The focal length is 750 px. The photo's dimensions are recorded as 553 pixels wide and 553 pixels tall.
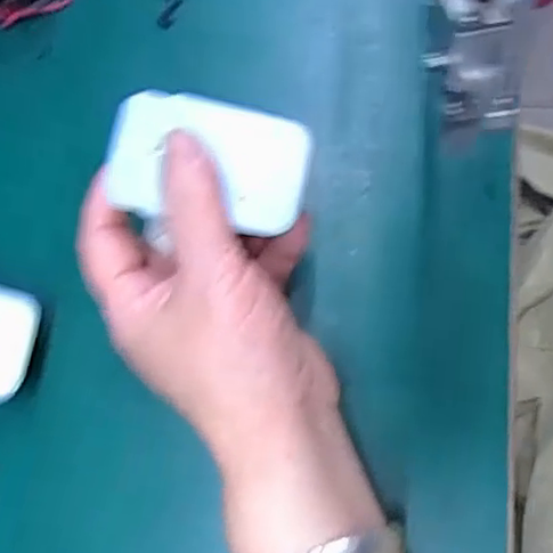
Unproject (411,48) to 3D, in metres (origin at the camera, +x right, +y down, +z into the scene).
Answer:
(0.063, -0.107, 0.352)

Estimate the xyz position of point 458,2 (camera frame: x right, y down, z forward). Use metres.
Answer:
(0.055, -0.082, 0.227)

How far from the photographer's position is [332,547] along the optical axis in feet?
0.755

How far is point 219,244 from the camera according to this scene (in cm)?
24.5

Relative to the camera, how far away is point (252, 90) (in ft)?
1.171

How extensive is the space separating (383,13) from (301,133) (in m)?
0.126

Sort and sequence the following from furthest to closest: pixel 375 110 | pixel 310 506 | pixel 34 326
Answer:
pixel 375 110
pixel 34 326
pixel 310 506

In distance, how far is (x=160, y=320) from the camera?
10.07 inches

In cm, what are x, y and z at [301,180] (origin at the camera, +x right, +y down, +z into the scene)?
(0.9, -3.4, 26.6)

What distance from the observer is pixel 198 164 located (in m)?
0.254

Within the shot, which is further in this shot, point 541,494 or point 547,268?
point 547,268

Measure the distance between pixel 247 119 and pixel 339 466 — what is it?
0.127 meters

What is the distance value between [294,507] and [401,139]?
0.181m

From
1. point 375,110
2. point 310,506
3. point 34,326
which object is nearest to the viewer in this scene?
point 310,506

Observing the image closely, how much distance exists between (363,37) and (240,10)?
62 mm

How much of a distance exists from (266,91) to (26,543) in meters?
0.227

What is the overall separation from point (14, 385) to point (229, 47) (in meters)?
0.186

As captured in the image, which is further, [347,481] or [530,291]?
[530,291]

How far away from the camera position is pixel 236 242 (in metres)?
0.249

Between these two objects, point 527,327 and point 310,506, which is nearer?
point 310,506

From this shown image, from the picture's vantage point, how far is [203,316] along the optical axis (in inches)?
9.65

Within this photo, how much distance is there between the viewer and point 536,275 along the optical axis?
0.330 metres

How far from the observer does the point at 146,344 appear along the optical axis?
0.258 meters
